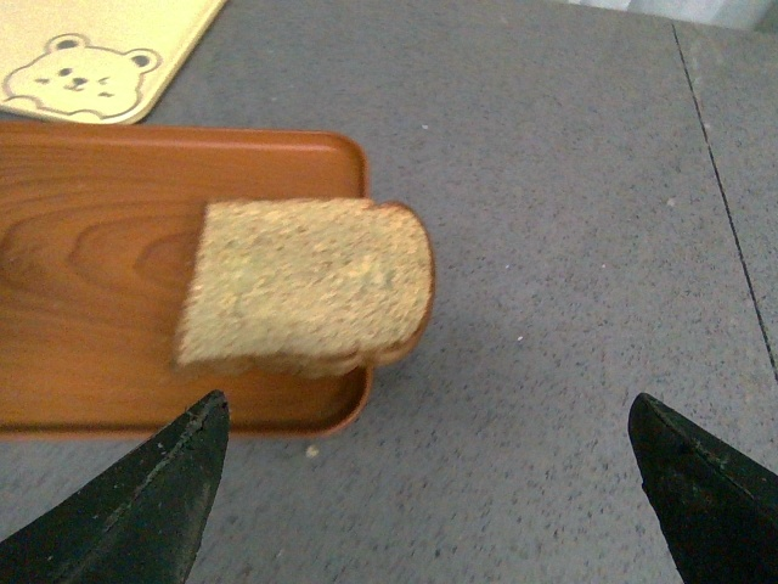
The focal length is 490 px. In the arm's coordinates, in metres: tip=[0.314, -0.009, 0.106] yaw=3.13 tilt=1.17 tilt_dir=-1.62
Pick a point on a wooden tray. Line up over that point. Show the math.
Wooden tray: pixel (103, 201)
Spot straight below the gripper: (371, 550)
Error right in the picture ≈ -0.189 m
Error up in the picture ≈ 0.204 m
Picture right, in the arm's axes = (cos(yaw), sin(yaw)) = (cos(3.13), sin(3.13)) = (-1.000, 0.012)
Picture up, in the arm's axes = (-sin(yaw), cos(yaw)) = (-0.012, -1.000)
Move = error right × picture right + error up × picture up = -0.189 × (-1.000, 0.012) + 0.204 × (-0.012, -1.000) = (0.187, -0.206) m
Target = tip + move = (0.314, -0.009) + (0.187, -0.206) = (0.501, -0.215) m
Length of the move = √(0.187² + (-0.206)²) = 0.278 m
Lined up already (within 0.02 m)? 0.278 ≥ 0.02, so no
